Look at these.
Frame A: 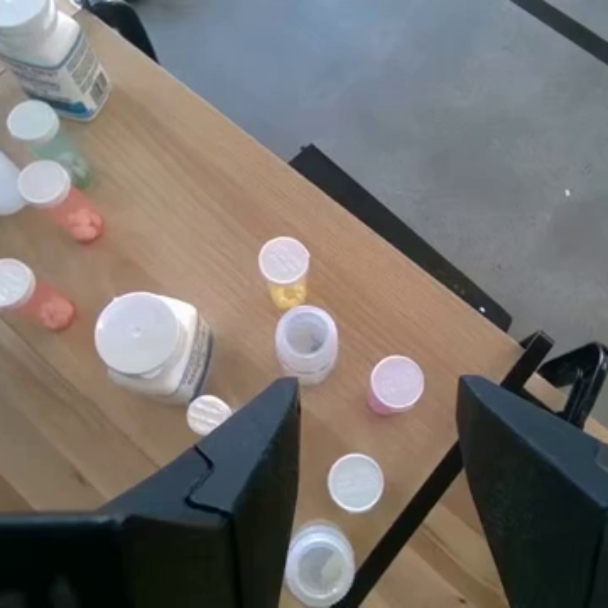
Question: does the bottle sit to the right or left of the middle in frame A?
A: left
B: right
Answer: A

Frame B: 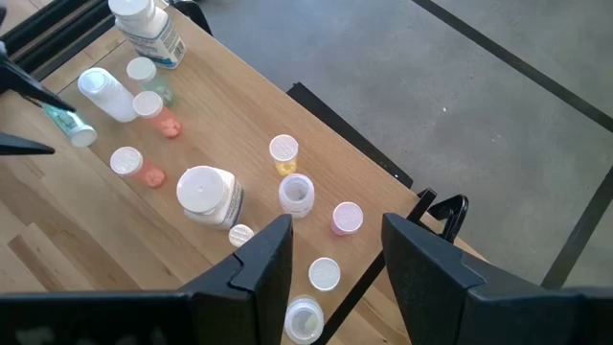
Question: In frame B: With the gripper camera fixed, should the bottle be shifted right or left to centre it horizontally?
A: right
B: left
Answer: A

